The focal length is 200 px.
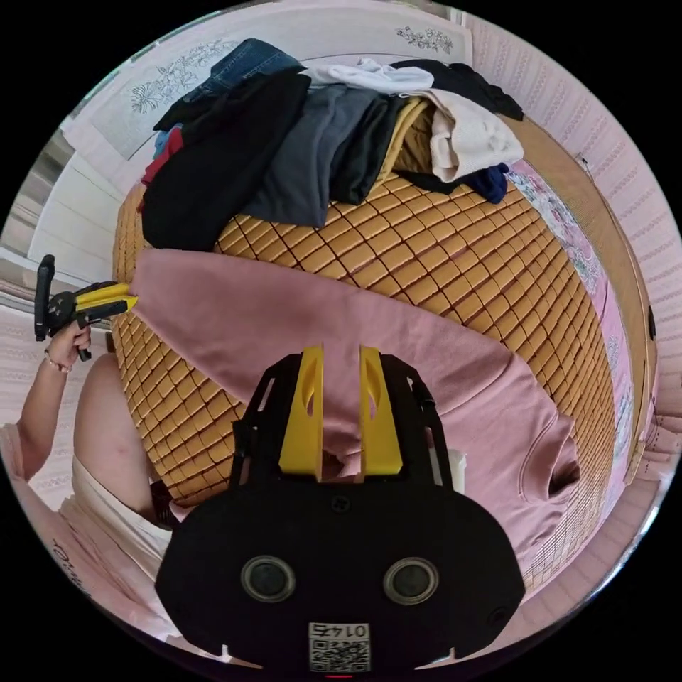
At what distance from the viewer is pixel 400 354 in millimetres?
203

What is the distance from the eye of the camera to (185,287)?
0.23 metres

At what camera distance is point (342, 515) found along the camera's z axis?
0.04m

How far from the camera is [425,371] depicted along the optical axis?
0.651 feet

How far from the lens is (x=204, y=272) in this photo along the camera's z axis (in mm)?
227

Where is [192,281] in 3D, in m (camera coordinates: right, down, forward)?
(-0.212, -0.094, 0.228)

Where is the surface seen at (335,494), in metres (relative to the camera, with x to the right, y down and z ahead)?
(-0.002, 0.041, 0.046)

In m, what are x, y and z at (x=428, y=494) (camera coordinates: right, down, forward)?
(0.025, 0.042, 0.045)

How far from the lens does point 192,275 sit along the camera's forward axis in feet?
0.75

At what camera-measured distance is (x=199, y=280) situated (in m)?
0.23

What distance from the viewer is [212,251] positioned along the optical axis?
240mm

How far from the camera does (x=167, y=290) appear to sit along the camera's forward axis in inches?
8.87
